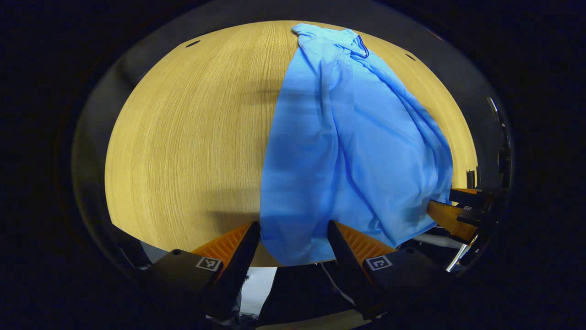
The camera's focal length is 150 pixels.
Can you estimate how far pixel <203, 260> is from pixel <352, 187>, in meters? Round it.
approx 0.16 m
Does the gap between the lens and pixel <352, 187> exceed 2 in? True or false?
True
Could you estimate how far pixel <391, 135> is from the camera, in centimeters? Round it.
17 cm or so.
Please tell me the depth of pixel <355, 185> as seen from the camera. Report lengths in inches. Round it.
Approximately 6 in.
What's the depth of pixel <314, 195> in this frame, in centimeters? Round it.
I'd estimate 15 cm.
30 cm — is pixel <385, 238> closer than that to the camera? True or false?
True
